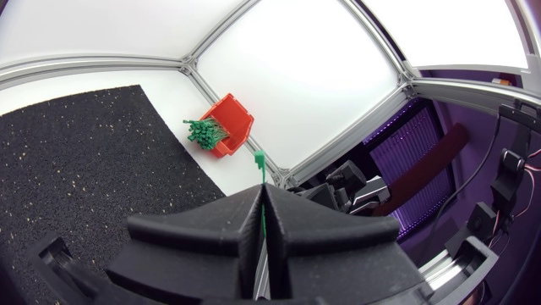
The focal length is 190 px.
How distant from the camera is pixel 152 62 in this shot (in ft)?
1.845

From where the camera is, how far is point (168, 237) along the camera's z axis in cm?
3.6

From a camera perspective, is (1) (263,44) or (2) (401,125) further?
(2) (401,125)

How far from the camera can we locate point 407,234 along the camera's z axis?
2.512 metres

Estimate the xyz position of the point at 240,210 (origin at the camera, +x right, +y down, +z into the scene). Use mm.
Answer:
(-8, 25, 64)

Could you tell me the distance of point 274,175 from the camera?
0.857 m

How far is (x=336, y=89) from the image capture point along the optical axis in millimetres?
748

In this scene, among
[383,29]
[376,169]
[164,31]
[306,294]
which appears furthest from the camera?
[376,169]

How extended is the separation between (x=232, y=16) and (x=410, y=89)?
0.834m

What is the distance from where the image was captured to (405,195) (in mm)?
1837

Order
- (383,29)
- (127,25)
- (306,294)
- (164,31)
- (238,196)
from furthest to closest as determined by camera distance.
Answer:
1. (383,29)
2. (164,31)
3. (127,25)
4. (238,196)
5. (306,294)

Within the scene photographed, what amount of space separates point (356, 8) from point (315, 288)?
906 mm

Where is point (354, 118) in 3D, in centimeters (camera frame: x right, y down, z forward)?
(40.2, -8.7, 76.8)

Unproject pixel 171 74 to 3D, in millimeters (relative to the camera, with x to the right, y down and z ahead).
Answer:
(-374, -258, 691)

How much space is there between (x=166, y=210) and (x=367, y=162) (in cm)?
195.7

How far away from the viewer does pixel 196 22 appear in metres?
0.615

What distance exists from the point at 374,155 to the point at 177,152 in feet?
8.883

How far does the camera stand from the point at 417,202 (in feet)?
7.926

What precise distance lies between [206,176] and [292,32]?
64.9cm

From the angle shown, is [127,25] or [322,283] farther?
[127,25]

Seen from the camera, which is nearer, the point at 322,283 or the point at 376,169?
the point at 322,283

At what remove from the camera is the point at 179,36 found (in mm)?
620

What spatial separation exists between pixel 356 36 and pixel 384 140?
212.1 cm
